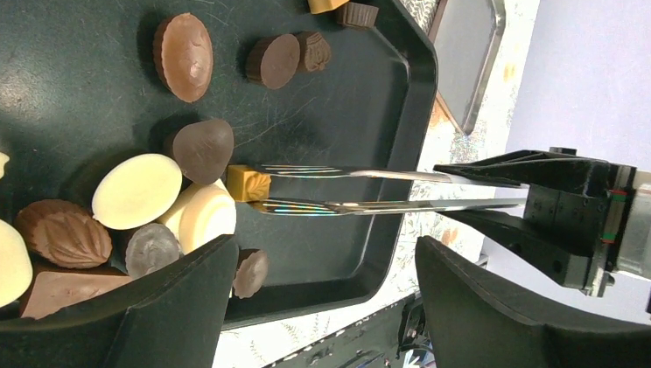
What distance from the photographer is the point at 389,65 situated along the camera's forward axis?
333mm

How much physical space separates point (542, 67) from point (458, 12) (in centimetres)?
42.8

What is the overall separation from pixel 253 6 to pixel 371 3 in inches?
4.01

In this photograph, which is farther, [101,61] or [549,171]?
[549,171]

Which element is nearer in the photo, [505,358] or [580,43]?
[505,358]

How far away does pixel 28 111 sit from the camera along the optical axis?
142 millimetres

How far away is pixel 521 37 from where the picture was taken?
648 mm

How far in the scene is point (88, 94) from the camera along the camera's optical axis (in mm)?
156

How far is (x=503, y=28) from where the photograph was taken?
54.0cm

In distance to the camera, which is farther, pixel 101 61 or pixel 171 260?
pixel 171 260

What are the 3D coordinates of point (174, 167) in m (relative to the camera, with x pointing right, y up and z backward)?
(-0.069, 0.008, -0.174)

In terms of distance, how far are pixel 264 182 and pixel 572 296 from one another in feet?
2.43

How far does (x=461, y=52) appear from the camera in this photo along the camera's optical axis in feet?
1.47

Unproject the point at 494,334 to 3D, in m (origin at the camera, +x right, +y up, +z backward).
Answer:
(0.036, -0.032, -0.077)

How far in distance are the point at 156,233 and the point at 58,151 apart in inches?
2.00

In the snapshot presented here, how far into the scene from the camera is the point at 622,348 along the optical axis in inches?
1.73

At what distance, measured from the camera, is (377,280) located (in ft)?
1.16

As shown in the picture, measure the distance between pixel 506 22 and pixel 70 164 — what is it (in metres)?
0.60

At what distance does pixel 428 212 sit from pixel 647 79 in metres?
0.51

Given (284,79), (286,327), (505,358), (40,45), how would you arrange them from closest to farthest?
1. (505,358)
2. (40,45)
3. (284,79)
4. (286,327)

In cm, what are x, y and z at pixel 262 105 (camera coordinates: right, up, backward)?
(-3.8, 4.7, -22.9)

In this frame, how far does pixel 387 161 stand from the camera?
1.198ft

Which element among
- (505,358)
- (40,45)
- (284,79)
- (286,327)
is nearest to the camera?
(505,358)
